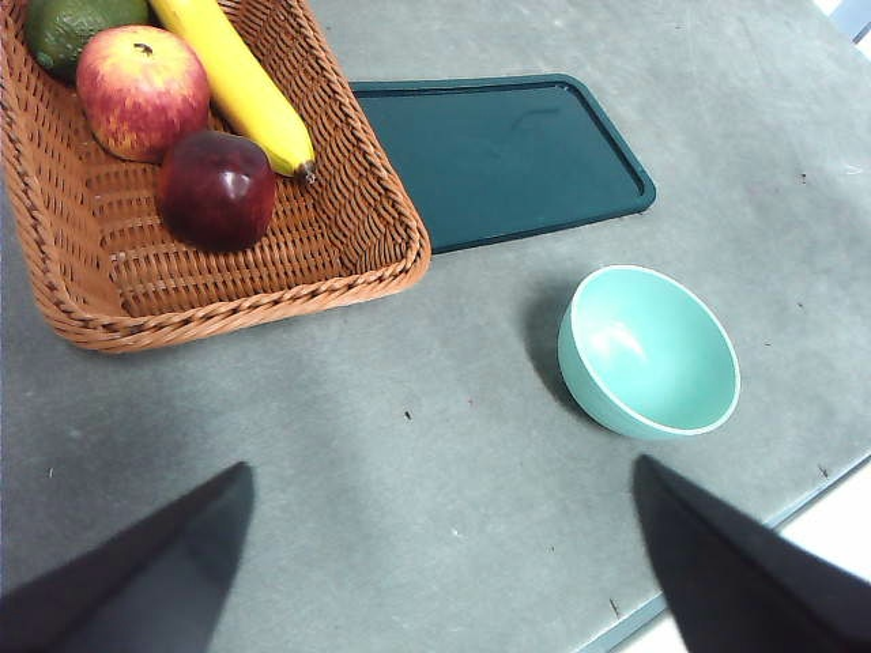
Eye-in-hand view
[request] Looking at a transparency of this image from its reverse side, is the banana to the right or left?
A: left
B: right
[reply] B
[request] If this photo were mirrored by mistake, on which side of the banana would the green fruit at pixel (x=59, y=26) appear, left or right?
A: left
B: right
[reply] B
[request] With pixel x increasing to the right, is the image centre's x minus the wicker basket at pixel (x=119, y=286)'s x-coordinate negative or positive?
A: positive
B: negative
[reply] A
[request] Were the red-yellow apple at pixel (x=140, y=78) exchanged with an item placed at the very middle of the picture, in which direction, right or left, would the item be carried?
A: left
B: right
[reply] A
